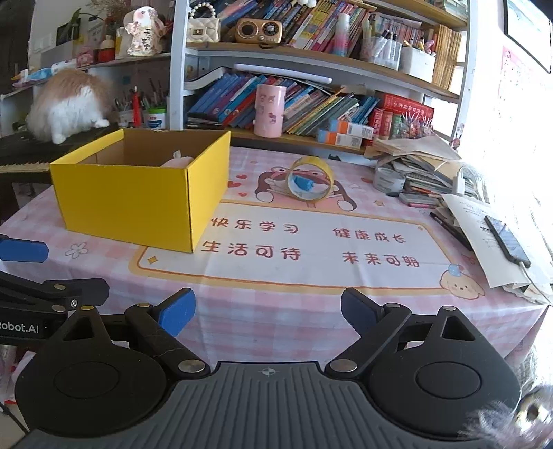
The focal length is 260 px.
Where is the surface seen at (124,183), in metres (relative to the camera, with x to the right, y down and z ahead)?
(-0.175, -0.057, 0.278)

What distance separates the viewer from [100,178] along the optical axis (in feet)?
0.905

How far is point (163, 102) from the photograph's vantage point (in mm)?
875

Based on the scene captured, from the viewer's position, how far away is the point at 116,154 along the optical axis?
44.7 centimetres

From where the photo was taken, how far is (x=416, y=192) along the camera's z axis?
598 millimetres

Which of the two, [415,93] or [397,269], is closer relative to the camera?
[397,269]

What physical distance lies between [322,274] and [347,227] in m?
0.141

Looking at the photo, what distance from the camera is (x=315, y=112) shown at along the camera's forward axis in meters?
0.777

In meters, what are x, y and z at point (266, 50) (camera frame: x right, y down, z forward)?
(-0.001, -0.536, 0.637)

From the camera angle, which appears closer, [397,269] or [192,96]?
[397,269]

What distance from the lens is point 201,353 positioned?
1.114ft

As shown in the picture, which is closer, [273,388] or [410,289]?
[273,388]

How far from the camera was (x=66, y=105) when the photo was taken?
0.562 m

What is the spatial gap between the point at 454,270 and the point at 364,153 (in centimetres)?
52.4

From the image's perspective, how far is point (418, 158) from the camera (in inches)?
23.30

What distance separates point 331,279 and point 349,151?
0.585 metres

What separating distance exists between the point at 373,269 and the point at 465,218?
291 mm

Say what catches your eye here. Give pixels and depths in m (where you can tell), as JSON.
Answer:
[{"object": "fluffy cat", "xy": [69, 103], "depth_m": 0.566}, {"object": "phone", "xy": [505, 240]}, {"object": "pink cup", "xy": [270, 110], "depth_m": 0.707}, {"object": "bookshelf", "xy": [310, 103], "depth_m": 0.770}]
